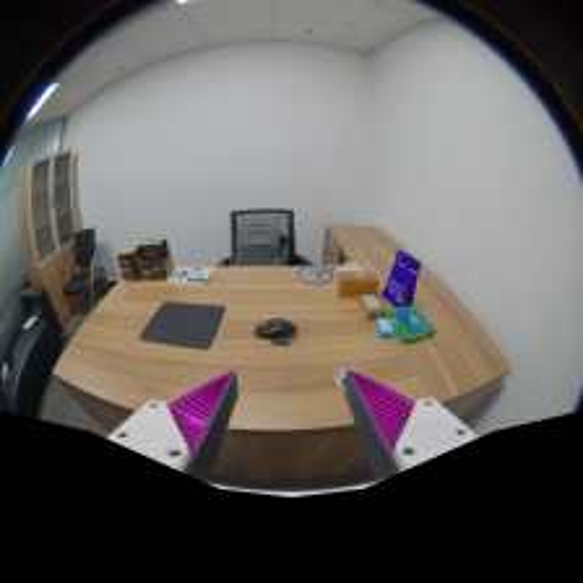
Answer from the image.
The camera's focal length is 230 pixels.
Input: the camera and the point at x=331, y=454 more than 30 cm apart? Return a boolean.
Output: true
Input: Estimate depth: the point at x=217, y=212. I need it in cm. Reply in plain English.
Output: The camera is separated from the point at x=217, y=212 by 195.2 cm.
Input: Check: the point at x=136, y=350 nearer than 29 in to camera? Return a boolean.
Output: true
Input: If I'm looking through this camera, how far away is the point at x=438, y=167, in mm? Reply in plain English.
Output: The camera sees the point at x=438, y=167 at a depth of 912 mm.
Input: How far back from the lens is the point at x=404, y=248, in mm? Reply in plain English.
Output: Along the camera's viewing axis, the point at x=404, y=248 is 1375 mm out.
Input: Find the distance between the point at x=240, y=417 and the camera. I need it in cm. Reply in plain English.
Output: The z-distance from the camera to the point at x=240, y=417 is 41.9 cm.
